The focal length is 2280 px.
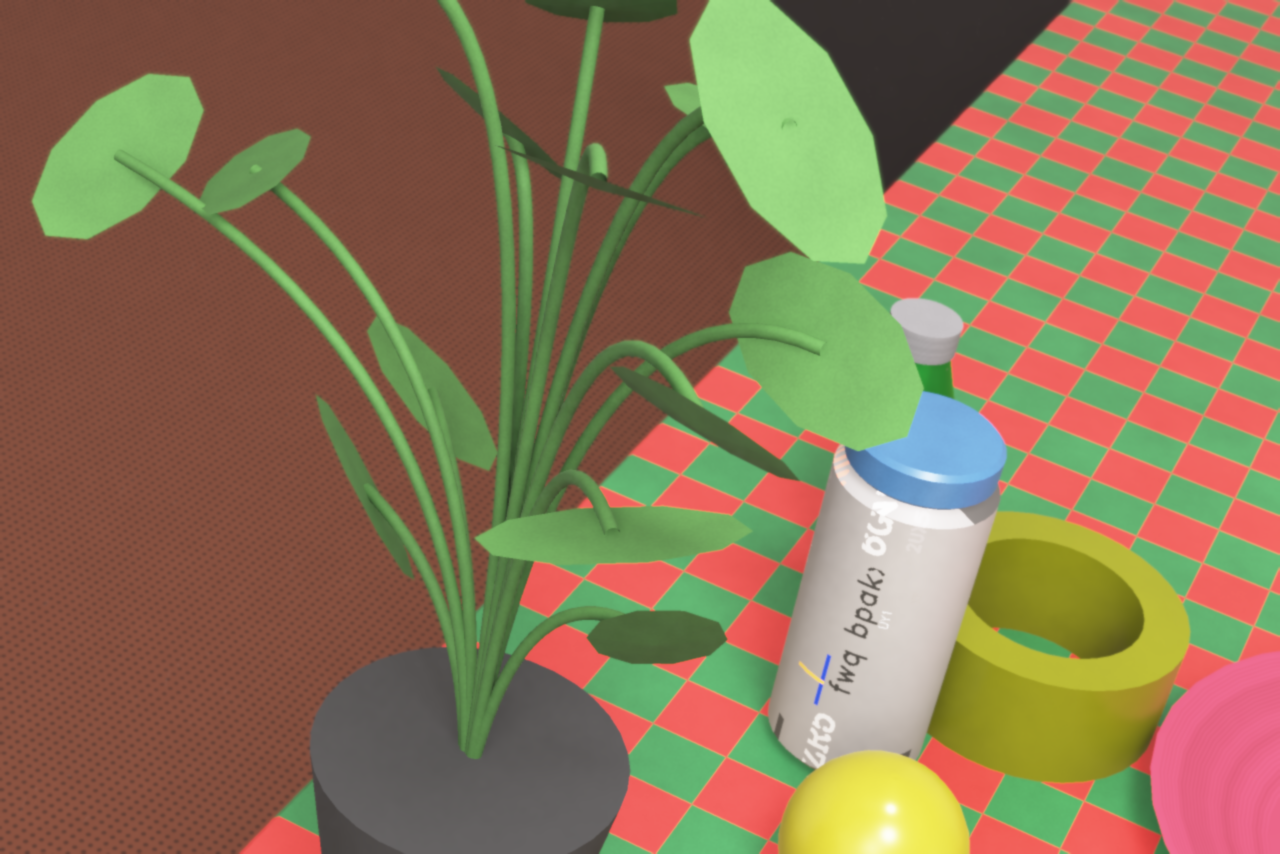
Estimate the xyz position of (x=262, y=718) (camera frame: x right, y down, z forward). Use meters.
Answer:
(-0.323, 0.249, 1.945)

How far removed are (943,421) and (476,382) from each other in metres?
1.635

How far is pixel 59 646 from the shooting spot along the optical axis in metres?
1.976

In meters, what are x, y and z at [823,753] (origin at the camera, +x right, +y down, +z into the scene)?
(0.069, 0.123, 0.861)

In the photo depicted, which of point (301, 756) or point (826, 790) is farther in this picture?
point (301, 756)

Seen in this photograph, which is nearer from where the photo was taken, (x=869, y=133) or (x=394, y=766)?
(x=869, y=133)

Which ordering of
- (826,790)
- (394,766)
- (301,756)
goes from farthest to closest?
1. (301,756)
2. (826,790)
3. (394,766)

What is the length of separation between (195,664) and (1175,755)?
1.253 m

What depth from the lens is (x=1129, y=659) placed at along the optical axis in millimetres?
885

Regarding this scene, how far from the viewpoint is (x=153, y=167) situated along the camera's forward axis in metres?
0.708

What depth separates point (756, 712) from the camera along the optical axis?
0.896 m

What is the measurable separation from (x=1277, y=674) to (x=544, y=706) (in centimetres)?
35.9

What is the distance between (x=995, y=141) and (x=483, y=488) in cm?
100.5

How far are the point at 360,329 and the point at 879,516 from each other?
1726mm

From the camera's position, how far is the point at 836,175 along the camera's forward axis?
510mm

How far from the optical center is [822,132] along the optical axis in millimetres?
510

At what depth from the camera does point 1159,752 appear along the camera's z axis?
2.900 ft

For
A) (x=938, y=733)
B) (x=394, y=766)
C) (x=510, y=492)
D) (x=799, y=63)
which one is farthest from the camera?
(x=938, y=733)

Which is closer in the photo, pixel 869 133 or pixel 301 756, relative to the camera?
pixel 869 133

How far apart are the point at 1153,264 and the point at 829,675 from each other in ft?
1.680

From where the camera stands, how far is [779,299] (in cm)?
59.0

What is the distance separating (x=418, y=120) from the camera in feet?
9.533

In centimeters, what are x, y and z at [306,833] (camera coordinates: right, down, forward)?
(-11.7, 14.3, 80.1)
